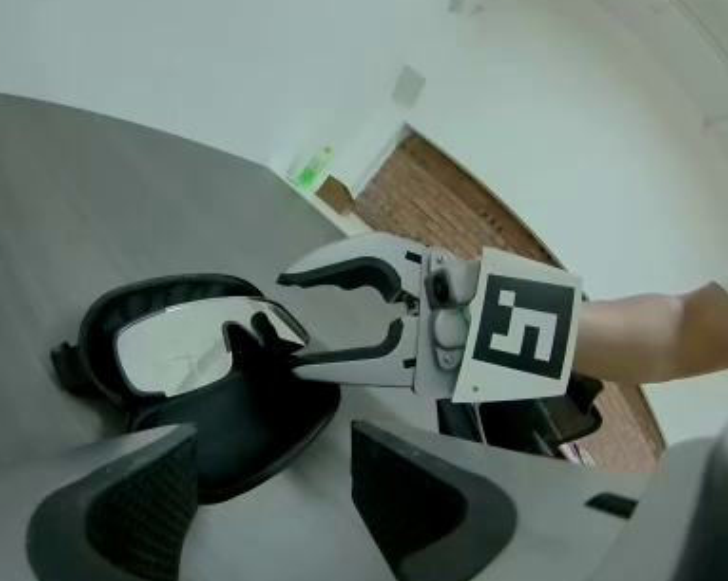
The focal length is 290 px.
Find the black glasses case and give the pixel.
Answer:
(246, 441)

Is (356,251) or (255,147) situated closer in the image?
(356,251)

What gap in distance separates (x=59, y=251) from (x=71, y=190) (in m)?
0.098

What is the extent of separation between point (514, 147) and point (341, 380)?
6.394 feet

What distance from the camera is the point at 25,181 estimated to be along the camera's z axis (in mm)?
126

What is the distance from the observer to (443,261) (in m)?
0.189

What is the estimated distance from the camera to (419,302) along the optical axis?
0.202 meters

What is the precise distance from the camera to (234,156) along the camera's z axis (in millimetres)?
769

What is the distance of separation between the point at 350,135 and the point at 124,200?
1522mm

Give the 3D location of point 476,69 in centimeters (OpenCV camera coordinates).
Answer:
(76.3, -130.6, 153.4)

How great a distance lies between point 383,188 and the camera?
6.373 feet

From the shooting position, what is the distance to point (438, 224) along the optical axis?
194.3 centimetres

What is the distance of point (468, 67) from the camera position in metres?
1.535

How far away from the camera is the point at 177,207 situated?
11.81 inches

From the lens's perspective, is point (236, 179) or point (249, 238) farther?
point (236, 179)

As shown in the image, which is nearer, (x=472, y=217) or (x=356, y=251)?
(x=356, y=251)

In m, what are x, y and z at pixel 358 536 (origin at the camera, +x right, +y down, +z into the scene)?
(0.007, 0.161, 0.160)

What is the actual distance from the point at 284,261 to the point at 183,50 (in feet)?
1.624
